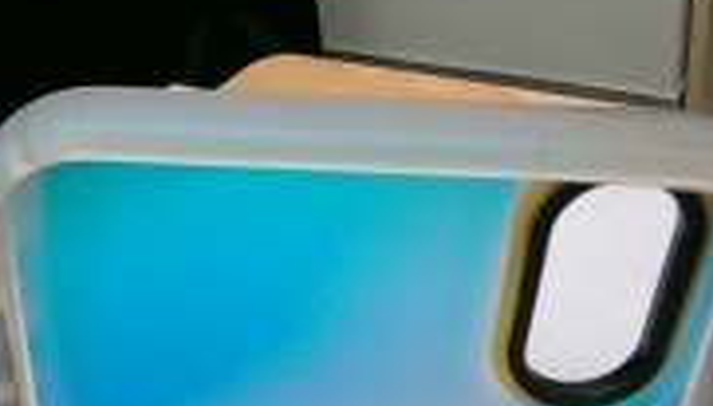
Prompt: Figure out whether the surface at (537, 143) or the surface at (328, 29) is nearer the camera.
[A] the surface at (328, 29)
[B] the surface at (537, 143)
Response: B

Prompt: From where this photo was taken, how far away is the surface at (297, 250)?
[A] 2.7 cm
[B] 4.2 cm
[C] 1.7 cm
[D] 6.8 cm
Response: D

Prompt: the surface at (242, 167) further than 10 cm from cam
[A] No
[B] Yes
Response: A

Prompt: Would the surface at (372, 384) be more than 20 cm from the camera in this shot?
[A] No
[B] Yes
Response: A

Prompt: Depth of the surface at (427, 191) from the viewer?
[A] 2.0 cm
[B] 6.6 cm
[C] 1.1 cm
[D] 3.7 cm
Response: B

Prompt: Distance of the surface at (5, 301) relative to the surface at (297, 250)?
[A] 3.5 cm
[B] 2.4 cm
Response: B

Prompt: Give the depth of the surface at (5, 301) relative to the camera.
[A] 12.1 cm
[B] 6.7 cm
[C] 21.8 cm
Response: B

